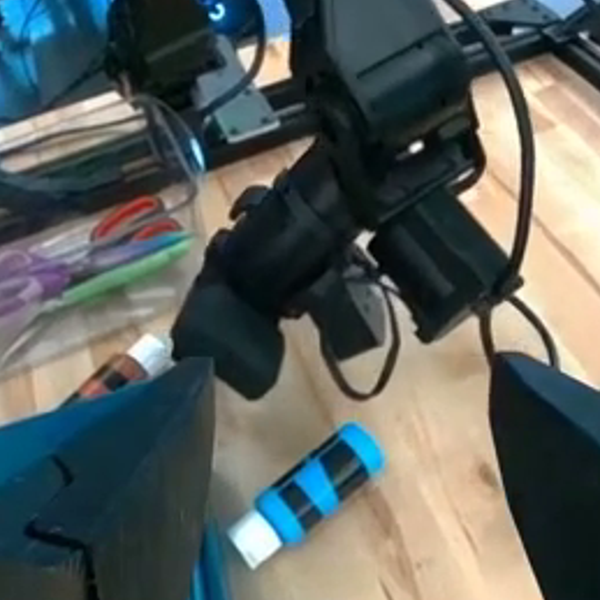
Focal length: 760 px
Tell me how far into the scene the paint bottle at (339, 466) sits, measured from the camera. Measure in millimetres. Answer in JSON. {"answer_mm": 436}
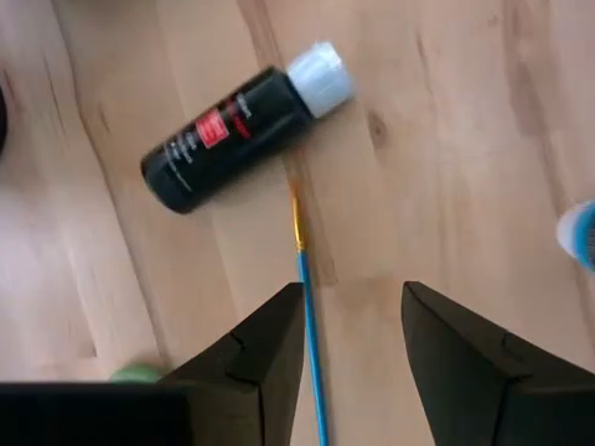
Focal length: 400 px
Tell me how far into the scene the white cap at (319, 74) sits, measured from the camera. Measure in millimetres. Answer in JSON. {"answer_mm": 164}
